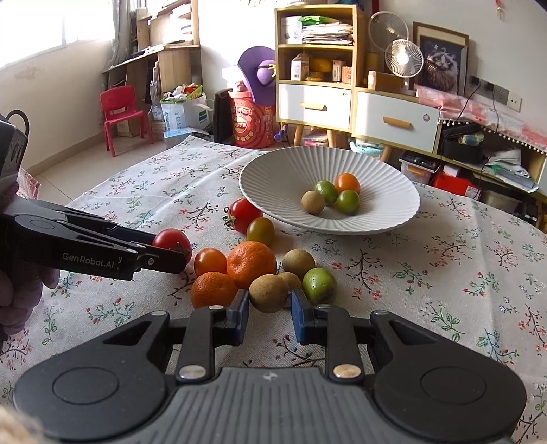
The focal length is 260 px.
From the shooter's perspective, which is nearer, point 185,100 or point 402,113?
point 402,113

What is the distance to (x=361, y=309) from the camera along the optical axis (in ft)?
0.612

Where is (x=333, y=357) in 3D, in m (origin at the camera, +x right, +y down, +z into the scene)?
(0.016, 0.035, 0.061)

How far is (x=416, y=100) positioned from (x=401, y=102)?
0.064 m

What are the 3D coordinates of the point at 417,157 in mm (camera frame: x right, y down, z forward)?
(624, -289, 996)

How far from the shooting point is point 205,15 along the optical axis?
1334 millimetres

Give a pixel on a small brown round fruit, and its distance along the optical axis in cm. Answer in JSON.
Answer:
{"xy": [269, 293], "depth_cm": 13.2}

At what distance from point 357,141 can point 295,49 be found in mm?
537

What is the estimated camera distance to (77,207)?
0.338 m

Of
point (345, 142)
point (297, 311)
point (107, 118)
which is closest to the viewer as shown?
point (297, 311)

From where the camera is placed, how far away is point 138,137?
1.894 m

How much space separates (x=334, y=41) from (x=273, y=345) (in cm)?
112.4

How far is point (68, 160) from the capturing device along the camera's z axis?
164.5 centimetres

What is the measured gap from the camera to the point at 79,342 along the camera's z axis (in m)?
0.155

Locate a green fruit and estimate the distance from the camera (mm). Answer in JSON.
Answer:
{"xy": [319, 284], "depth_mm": 182}

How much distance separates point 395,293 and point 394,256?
0.157 feet

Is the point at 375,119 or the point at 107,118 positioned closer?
the point at 375,119

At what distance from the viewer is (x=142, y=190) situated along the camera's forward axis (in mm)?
363

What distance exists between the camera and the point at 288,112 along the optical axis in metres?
1.178
